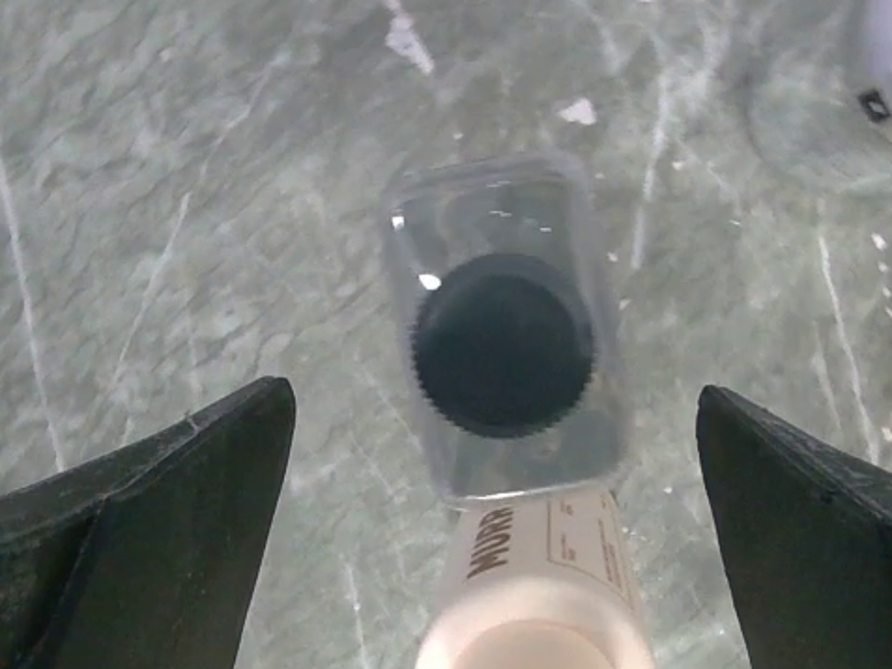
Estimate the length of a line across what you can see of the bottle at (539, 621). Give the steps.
True size ~ 5.9 cm
Opposite edges: (434, 621), (642, 621)
Size in the image = 642 - 434 = 208 px
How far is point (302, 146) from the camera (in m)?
0.315
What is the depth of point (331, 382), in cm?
32.5
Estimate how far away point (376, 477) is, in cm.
32.8
